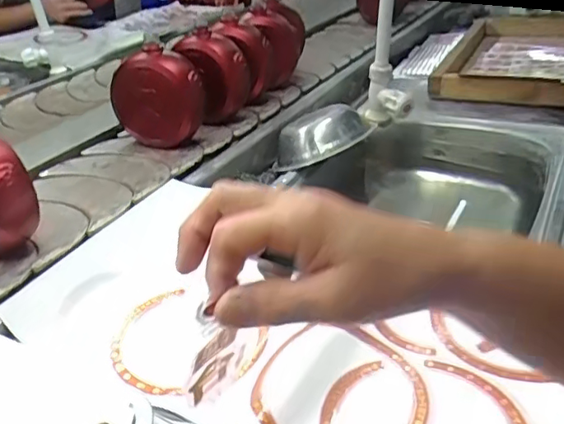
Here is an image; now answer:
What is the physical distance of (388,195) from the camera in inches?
35.99

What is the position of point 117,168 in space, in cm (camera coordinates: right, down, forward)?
(-23.7, -6.2, 81.8)

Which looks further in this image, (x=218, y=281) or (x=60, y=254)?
(x=60, y=254)

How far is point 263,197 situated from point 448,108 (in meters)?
0.845

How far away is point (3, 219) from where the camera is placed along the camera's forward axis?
0.571m

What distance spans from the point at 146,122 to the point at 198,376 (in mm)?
655

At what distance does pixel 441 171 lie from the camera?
91.1 cm

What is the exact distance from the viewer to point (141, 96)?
86.6 centimetres

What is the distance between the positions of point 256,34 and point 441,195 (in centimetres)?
41.6

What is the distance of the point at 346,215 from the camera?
271 millimetres

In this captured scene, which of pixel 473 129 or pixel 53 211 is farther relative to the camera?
pixel 473 129

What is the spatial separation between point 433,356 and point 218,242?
11.07 inches

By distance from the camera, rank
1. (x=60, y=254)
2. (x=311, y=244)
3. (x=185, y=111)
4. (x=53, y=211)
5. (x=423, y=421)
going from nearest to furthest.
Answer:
1. (x=311, y=244)
2. (x=423, y=421)
3. (x=60, y=254)
4. (x=53, y=211)
5. (x=185, y=111)

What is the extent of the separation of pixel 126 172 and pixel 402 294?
2.066 ft

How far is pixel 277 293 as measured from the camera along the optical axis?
26.7 cm

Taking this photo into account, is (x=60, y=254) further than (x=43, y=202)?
No

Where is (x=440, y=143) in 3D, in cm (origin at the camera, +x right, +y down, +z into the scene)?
(27.5, -11.9, 100.4)

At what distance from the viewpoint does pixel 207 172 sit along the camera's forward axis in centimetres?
79.9

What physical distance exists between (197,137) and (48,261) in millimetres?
368

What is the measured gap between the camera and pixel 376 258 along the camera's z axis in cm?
26.2

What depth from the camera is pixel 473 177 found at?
905mm

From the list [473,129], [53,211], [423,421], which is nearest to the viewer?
[423,421]

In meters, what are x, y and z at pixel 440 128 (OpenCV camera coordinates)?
(0.271, -0.143, 0.995)
